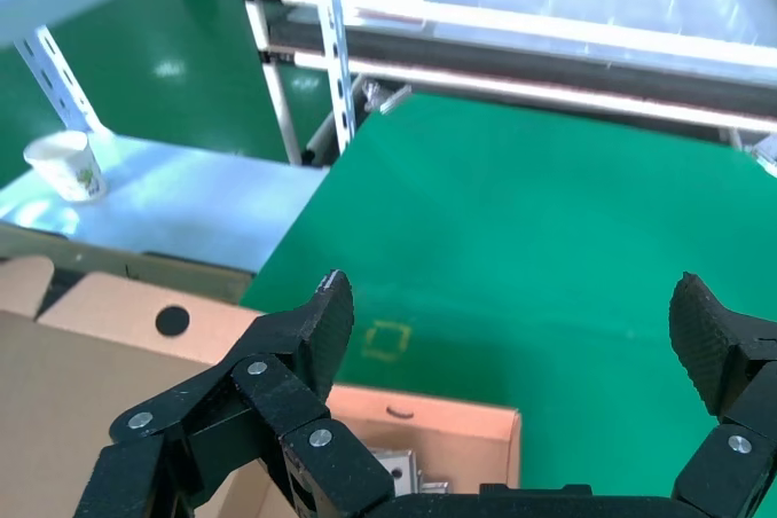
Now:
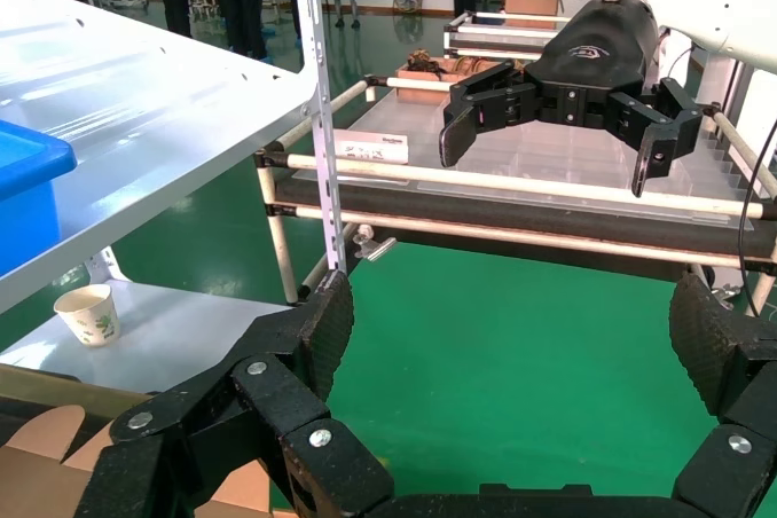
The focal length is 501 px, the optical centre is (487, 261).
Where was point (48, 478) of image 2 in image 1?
[23, 337]
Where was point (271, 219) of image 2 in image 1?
[266, 68]
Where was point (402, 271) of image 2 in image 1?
[421, 130]
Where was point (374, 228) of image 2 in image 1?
[384, 82]
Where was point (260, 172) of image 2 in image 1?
[249, 8]
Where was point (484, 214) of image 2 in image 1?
[510, 66]
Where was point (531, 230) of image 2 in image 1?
[563, 87]
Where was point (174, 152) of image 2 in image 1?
out of view
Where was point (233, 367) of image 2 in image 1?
on the gripper
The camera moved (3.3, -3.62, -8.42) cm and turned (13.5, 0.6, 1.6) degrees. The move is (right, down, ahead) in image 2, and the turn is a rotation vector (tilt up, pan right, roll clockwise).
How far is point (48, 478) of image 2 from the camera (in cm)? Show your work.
Same point in image 1: (23, 337)
Lens distortion: small
With the camera's turn undone = (23, 337) rotated by (-13.5, -0.6, -1.6) degrees = (-16, 481)
Disparity in x = -16 − 48 = -64 px
Pixels from centre = -16 − 487 = -503 px
Depth = (focal length × move right − pixels from centre × move ahead) ÷ disparity = (501 × 3.3 − (-503) × (-8.42)) ÷ (-64) = (1653.3 − 4235.26) ÷ (-64) = -2581.96 ÷ (-64) = 40.3 cm
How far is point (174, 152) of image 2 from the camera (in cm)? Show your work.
Same point in image 1: out of view, so can't triangulate
Depth ≈ 47.5 cm
